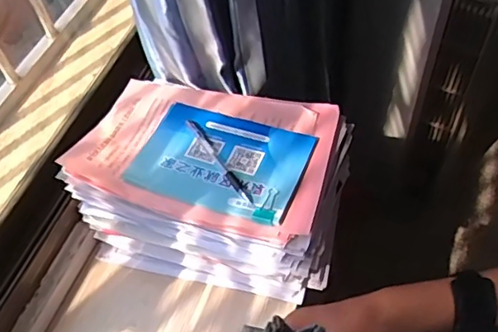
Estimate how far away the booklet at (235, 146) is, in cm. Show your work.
Edge pixels: (143, 146), (298, 187)
Physical span ≈ 21.0 cm
Apparent span = √((298 − 143)² + (187 − 146)²) = 160 px
Focal length ≈ 540 px
Depth = focal length × physical span / apparent span = 540 × 21.0 / 160 = 70.9 cm
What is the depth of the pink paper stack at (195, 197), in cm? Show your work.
Edge pixels: (55, 160), (332, 214)
Physical span ≈ 39.4 cm
Apparent span = √((332 − 55)² + (214 − 160)²) = 282 px
Depth = focal length × physical span / apparent span = 540 × 39.4 / 282 = 75.4 cm
